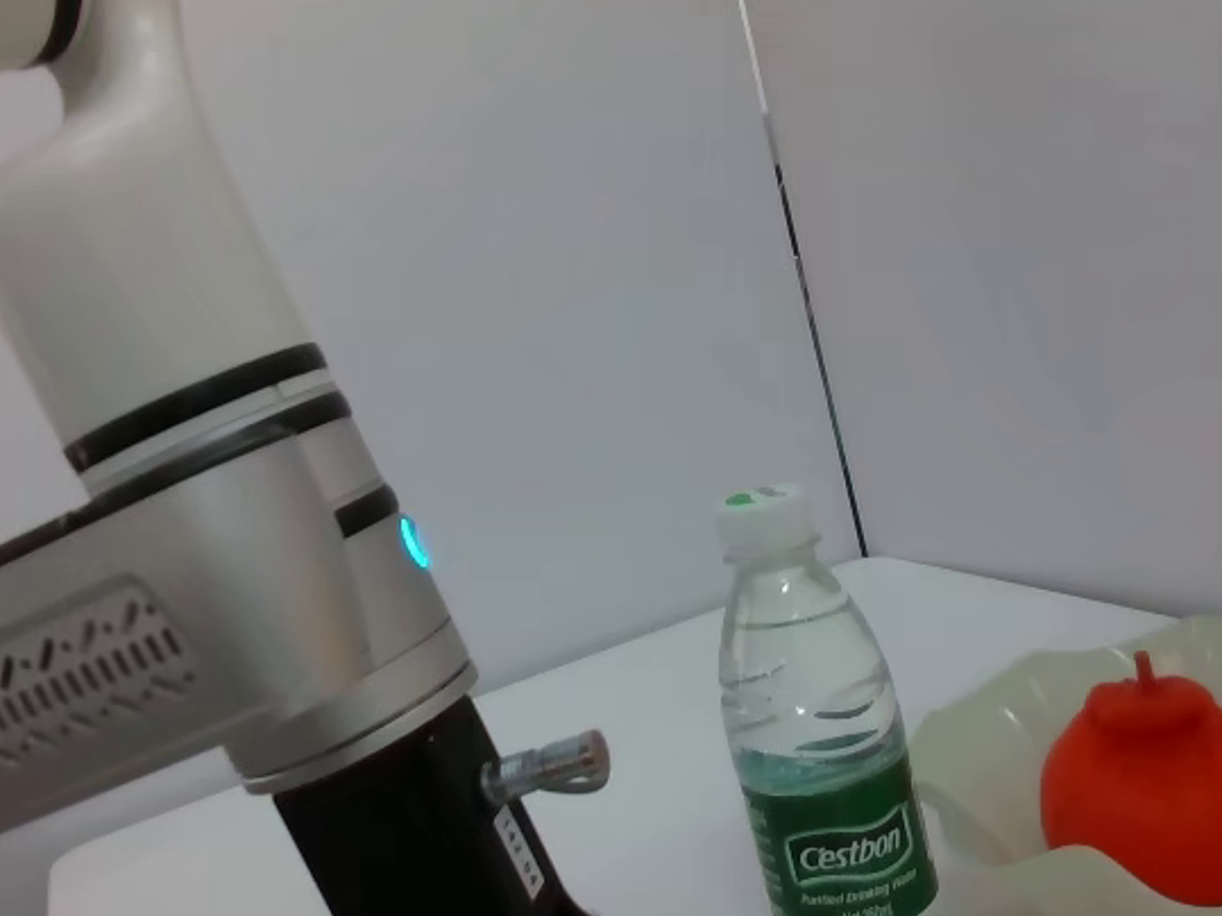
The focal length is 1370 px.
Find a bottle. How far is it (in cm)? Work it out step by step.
Pixel: (833, 819)
Edge pixels: (733, 766), (903, 728)
Size in the image = √((903 - 733)² + (766 - 728)²) = 174 px
Physical size ≈ 5.8 cm
Depth = focal length × physical size / size in the image = 1370 × 5.8 / 174 = 45.7 cm
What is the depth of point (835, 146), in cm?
90.8
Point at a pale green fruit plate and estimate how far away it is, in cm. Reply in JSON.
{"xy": [1000, 740], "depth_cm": 55.5}
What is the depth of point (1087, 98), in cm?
71.0
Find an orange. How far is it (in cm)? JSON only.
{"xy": [1170, 774], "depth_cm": 47.4}
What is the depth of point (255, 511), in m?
0.284
